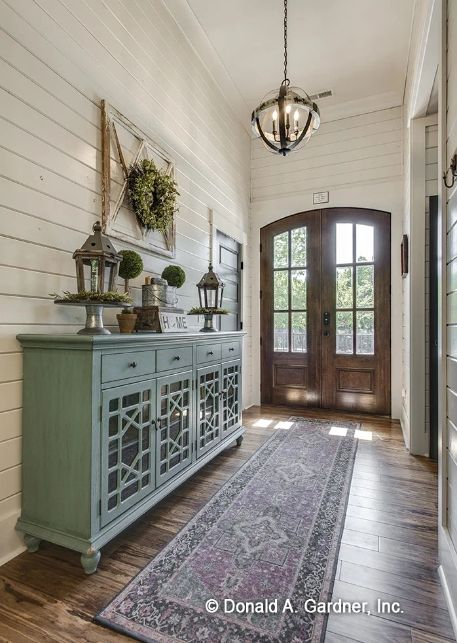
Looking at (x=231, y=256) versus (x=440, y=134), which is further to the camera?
(x=231, y=256)

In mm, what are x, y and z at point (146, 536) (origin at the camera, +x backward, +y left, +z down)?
(-1831, 422, 1111)

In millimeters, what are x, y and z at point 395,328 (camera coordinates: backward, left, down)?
(-4156, -1956, 85)

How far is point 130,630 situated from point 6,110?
2184 mm

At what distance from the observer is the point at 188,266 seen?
3.26 m

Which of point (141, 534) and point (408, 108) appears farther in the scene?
point (408, 108)

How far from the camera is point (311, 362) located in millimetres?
4543

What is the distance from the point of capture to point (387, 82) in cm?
394

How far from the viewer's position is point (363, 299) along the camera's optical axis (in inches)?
171

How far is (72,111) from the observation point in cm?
197

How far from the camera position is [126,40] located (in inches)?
95.4

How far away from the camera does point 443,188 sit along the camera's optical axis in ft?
5.29

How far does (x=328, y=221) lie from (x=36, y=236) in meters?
3.63

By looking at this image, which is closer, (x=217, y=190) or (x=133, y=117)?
(x=133, y=117)

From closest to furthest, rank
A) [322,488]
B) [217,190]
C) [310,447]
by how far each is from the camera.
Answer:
[322,488], [310,447], [217,190]

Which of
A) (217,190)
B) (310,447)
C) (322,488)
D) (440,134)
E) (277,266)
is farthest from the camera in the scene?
(277,266)

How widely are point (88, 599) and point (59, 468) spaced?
1.70 feet

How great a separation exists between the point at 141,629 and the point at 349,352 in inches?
145

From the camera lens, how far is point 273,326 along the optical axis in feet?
15.8

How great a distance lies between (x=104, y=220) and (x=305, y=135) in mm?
1545

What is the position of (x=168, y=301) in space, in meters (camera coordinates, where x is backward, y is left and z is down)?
(-2.43, 0.41, -0.14)

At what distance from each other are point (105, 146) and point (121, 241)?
1.89ft

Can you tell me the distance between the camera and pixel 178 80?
10.1 feet
